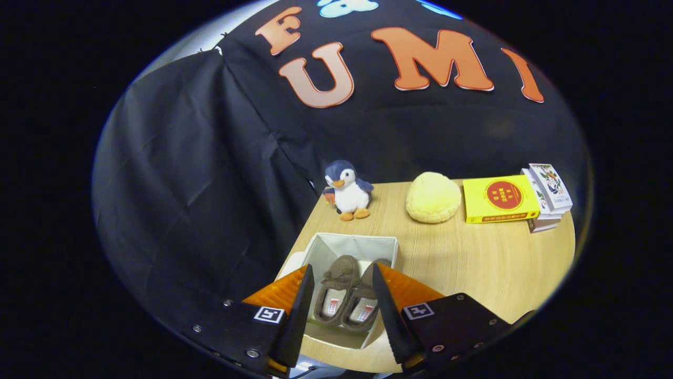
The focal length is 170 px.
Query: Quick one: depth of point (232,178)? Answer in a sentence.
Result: Point (232,178) sits 71.9 centimetres from the camera.
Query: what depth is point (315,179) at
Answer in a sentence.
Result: Point (315,179) appears at a camera distance of 99.6 centimetres.
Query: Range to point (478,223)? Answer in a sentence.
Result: Relative to the camera, point (478,223) sits at a depth of 39.8 centimetres.
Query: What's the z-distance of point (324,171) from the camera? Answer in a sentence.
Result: Point (324,171) lies at roughly 96.7 centimetres from the camera.
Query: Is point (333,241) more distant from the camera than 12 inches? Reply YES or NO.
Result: YES
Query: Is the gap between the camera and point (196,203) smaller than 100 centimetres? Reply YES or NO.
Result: YES
